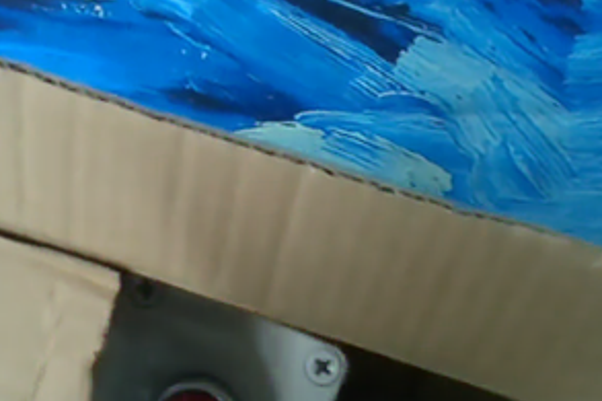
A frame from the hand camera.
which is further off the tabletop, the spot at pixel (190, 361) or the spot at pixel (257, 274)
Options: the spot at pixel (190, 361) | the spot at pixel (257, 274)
the spot at pixel (257, 274)
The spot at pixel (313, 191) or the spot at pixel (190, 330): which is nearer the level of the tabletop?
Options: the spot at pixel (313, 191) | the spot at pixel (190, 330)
the spot at pixel (190, 330)
